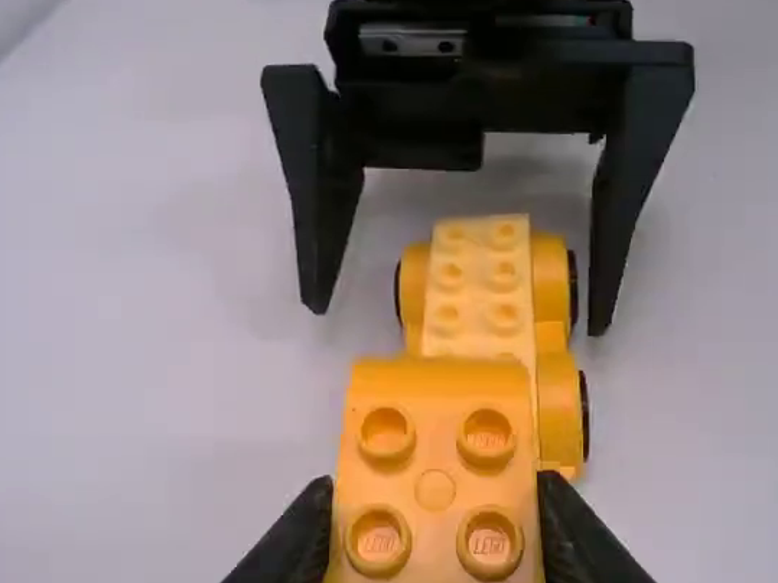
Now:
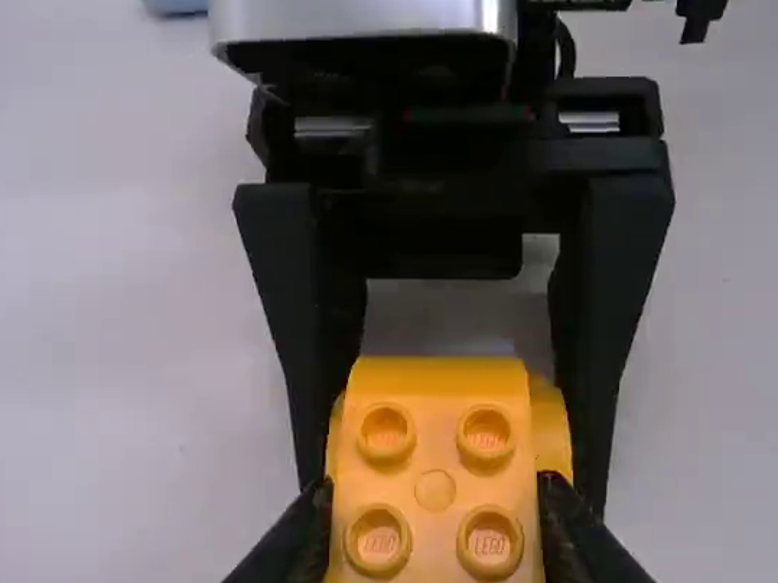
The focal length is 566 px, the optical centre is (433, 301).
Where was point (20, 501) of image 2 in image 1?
[181, 333]
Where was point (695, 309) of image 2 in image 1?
[688, 203]
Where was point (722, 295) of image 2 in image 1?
[712, 192]
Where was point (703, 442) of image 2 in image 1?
[682, 294]
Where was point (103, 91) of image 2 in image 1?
[204, 46]
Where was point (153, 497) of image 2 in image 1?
[273, 330]
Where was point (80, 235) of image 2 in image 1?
[200, 158]
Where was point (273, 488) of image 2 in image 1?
[359, 324]
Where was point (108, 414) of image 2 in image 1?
[236, 280]
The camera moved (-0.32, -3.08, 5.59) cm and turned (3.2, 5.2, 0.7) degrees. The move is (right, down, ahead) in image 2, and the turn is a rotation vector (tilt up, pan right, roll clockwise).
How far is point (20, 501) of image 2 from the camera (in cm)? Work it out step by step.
Same point in image 1: (181, 333)
Lens distortion: small
With the camera's turn undone = (181, 333) rotated by (-3.2, -5.2, -0.7) degrees = (116, 371)
Parallax in y = 371 - 501 = -130 px
Pixels from centre = 371 - 301 = 70 px
Depth = (focal length * move down - pixels from centre * move ahead) / parallax = (566 * (-3.08) - 70 * 5.59) / (-130) = (-1743.28 - 391.3) / (-130) = -2134.58 / (-130) = 16.4 cm
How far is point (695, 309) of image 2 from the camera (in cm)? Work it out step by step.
Same point in image 1: (688, 203)
Lens distortion: small
With the camera's turn undone = (688, 203) rotated by (-3.2, -5.2, -0.7) degrees = (626, 235)
Parallax in y = 235 - 309 = -74 px
Pixels from centre = 235 - 301 = -66 px
Depth = (focal length * move down - pixels from centre * move ahead) / parallax = (566 * (-3.08) - (-66) * 5.59) / (-74) = (-1743.28 - (-368.94)) / (-74) = -1374.34 / (-74) = 18.6 cm
